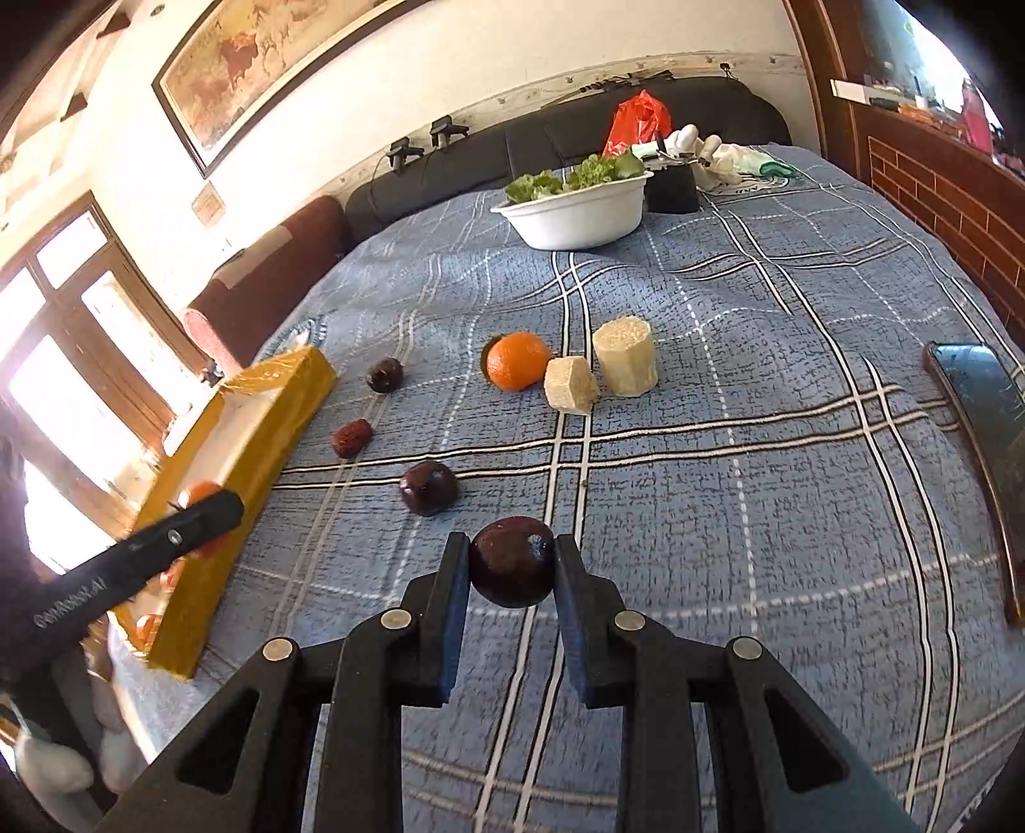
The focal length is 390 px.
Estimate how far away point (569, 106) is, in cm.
104.3
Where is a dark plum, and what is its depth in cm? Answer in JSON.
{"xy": [512, 569], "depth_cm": 10.8}
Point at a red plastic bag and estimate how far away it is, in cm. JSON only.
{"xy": [637, 118], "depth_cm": 69.9}
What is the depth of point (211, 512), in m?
0.13
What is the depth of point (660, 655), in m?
0.06
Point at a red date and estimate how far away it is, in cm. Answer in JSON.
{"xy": [351, 437], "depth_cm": 25.3}
